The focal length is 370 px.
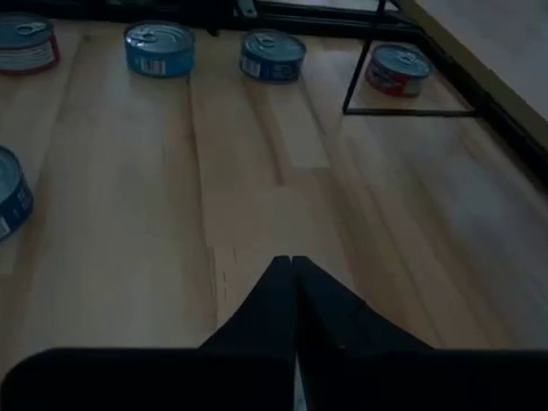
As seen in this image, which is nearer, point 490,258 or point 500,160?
point 490,258

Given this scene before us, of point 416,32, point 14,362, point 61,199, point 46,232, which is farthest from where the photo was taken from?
point 416,32

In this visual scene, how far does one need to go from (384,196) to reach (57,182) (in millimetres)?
296

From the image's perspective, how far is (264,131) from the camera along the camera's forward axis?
0.402 metres

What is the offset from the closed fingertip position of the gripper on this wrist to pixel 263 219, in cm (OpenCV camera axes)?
(-1.5, -0.7, 20.9)

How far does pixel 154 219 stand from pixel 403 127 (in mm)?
320

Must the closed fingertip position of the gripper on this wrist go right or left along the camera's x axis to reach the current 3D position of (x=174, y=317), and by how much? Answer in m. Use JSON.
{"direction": "left", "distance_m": 0.070}

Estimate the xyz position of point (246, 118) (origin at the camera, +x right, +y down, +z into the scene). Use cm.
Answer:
(-3.2, -9.7, 41.2)

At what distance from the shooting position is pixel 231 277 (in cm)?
27.0

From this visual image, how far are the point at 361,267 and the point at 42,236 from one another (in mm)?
244

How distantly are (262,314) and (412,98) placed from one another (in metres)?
0.507

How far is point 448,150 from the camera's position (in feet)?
1.456

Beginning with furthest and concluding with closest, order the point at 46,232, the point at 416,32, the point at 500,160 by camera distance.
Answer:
the point at 416,32 > the point at 500,160 > the point at 46,232

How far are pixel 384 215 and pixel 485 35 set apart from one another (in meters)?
0.163

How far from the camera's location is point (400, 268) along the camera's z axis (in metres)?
0.302

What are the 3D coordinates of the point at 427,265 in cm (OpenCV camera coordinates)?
(12.6, 4.9, 31.0)

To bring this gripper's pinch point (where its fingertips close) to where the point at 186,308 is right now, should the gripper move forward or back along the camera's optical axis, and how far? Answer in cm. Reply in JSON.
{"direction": "forward", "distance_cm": 13.5}

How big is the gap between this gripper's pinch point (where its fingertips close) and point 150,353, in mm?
77

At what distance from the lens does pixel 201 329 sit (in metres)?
0.236

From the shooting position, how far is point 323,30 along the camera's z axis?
1.955ft

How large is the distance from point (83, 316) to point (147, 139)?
7.44 inches

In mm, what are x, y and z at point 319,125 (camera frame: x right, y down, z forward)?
(51, -92, 429)

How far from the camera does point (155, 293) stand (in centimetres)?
24.9

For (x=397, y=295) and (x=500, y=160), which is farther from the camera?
(x=500, y=160)

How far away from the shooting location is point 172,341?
227 millimetres

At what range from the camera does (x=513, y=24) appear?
0.330 m

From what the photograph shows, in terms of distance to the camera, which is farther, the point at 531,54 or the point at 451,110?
the point at 451,110
